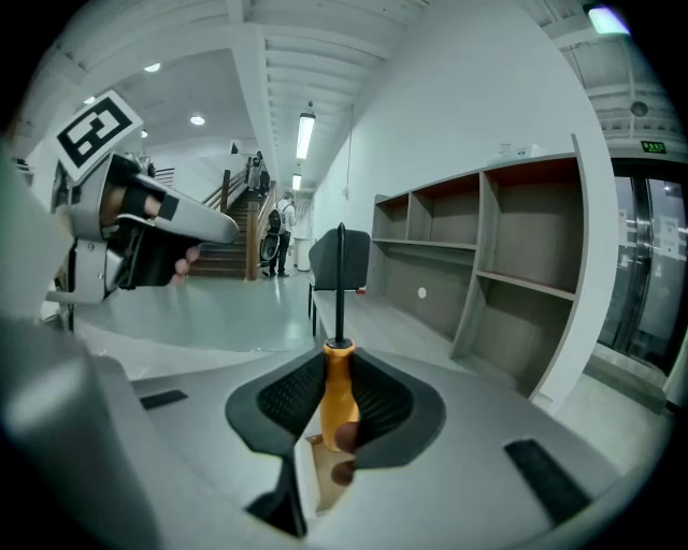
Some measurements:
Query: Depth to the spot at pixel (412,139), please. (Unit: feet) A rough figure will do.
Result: 2 ft
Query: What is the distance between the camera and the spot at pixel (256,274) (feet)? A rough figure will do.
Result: 8 ft
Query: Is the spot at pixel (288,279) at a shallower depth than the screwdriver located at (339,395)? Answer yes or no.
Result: no
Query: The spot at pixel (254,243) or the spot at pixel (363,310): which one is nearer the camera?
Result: the spot at pixel (363,310)
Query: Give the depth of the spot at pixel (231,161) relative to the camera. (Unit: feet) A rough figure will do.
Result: 12 ft
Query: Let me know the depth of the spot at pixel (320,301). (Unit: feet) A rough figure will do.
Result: 3 ft
